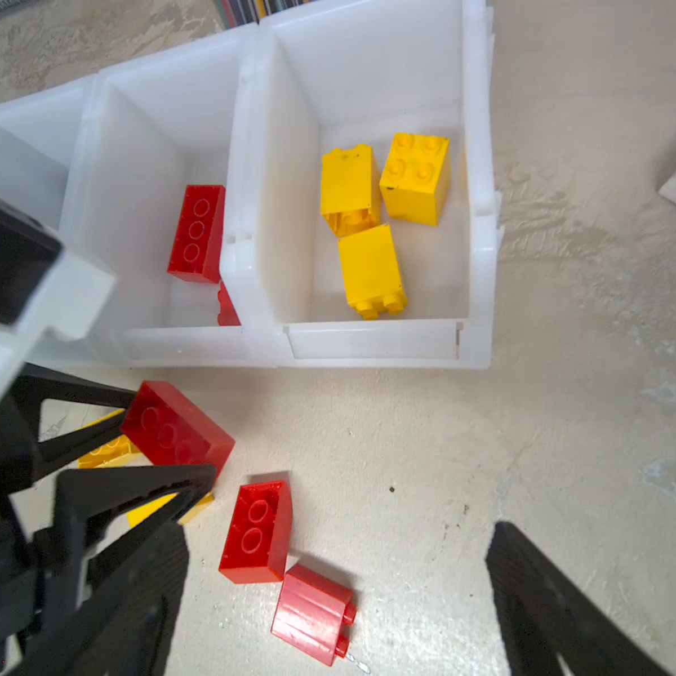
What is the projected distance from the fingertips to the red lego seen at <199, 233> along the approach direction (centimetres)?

22.0

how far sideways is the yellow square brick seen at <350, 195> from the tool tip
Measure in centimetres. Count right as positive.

+1.0

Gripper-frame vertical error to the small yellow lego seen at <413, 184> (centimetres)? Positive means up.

+6.1

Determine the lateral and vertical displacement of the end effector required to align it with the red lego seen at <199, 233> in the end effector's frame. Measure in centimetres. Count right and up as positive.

-9.9, +2.3

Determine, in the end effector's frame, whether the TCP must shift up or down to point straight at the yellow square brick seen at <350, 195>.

up

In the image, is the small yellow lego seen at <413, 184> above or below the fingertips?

above

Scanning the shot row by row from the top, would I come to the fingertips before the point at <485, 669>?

yes

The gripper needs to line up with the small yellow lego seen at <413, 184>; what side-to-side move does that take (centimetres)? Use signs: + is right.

+4.4

